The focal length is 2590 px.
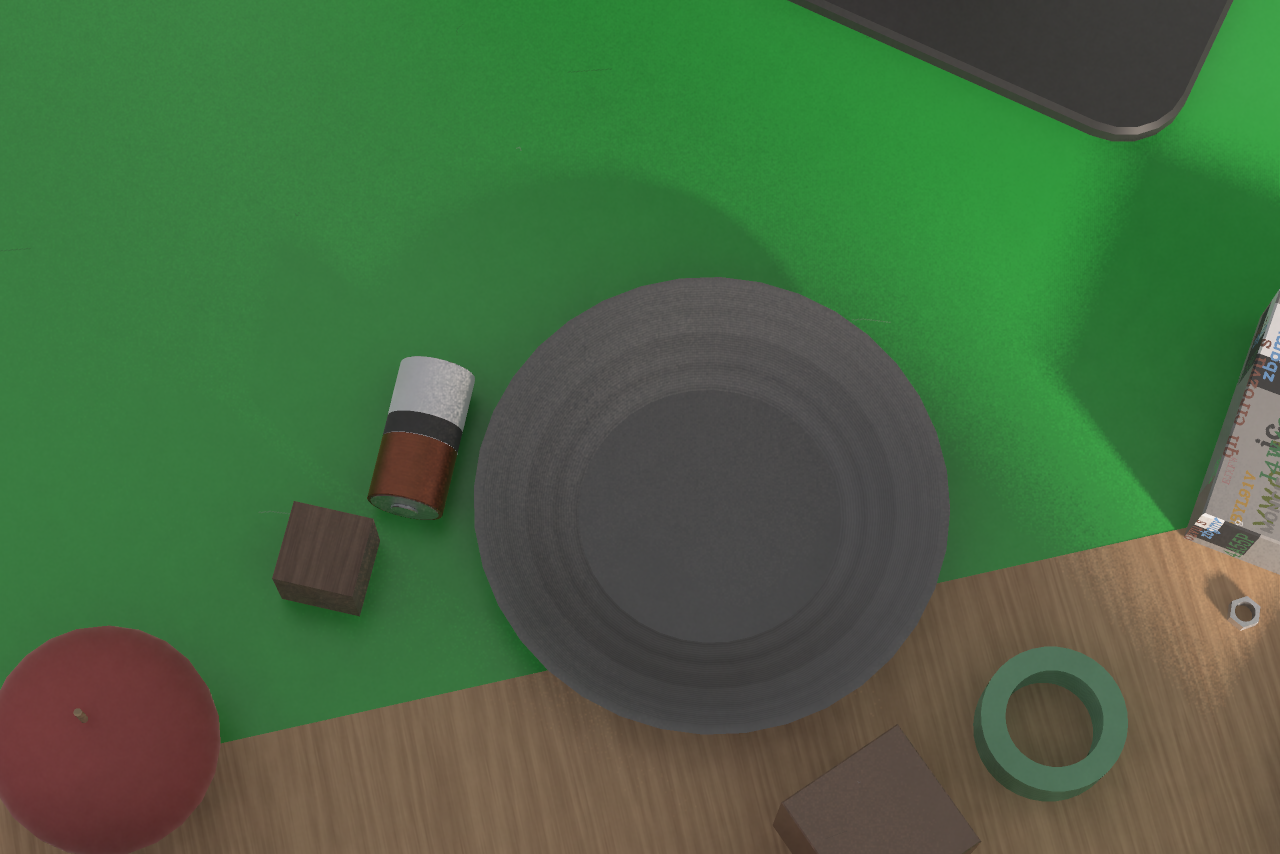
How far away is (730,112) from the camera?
0.93 m

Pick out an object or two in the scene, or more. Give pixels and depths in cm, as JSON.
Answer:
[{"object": "battery", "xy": [421, 438], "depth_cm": 86.3}, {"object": "block", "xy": [326, 558], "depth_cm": 84.8}]

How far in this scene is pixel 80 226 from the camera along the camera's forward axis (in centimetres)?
91.3

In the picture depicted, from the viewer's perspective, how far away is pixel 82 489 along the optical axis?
883 mm

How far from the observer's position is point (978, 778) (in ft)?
2.81

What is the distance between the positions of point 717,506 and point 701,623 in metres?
0.04

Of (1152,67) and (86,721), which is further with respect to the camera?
(1152,67)

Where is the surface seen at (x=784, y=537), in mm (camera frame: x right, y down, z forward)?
(49, 37, 876)

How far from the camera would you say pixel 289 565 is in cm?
84.7

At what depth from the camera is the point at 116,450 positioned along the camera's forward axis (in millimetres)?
887

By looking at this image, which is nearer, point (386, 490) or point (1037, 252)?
point (386, 490)

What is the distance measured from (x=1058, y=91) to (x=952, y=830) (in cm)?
27.6

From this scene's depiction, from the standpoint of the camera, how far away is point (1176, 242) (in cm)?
91.6

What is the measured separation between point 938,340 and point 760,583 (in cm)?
10.9

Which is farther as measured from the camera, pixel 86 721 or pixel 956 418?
pixel 956 418

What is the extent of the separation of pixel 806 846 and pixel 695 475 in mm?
139

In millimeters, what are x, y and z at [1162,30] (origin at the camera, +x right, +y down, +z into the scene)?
(188, -142, 931)

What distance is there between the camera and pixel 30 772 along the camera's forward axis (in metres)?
0.79
